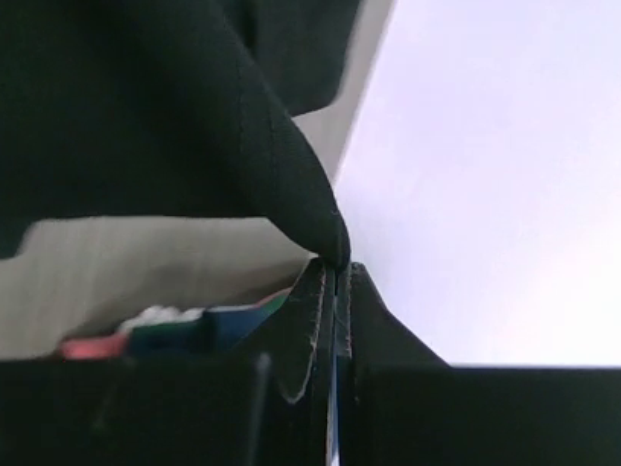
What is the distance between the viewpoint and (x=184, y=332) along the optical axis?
0.282 metres

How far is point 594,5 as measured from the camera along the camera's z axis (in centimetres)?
34.4

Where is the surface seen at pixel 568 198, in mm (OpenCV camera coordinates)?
(164, -22, 369)

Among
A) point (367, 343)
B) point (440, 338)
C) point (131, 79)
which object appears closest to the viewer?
point (367, 343)

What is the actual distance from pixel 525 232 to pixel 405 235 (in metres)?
0.086

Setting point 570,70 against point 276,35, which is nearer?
point 276,35

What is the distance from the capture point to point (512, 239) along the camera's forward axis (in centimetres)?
39.2

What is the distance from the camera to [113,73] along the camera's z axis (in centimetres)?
20.4

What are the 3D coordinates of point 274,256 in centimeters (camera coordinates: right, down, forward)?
(-2.5, 1.6, 42.3)

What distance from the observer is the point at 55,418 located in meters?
0.037

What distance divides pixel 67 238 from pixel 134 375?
0.735 feet

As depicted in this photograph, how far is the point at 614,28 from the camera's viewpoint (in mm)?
341

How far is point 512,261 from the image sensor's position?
39.4cm

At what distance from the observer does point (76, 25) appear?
0.195 m

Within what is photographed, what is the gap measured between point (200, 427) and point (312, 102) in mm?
291

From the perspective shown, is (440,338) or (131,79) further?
(440,338)

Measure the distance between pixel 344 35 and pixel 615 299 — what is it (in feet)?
0.765

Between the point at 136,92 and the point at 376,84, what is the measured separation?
0.823 ft

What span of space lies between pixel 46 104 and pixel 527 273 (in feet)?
1.008

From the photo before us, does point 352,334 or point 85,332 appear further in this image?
point 85,332

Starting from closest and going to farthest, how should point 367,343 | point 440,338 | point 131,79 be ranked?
1. point 367,343
2. point 131,79
3. point 440,338

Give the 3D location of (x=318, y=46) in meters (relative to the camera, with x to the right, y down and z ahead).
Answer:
(0.004, -0.095, 0.299)

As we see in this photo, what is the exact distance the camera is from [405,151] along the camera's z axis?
0.421 m
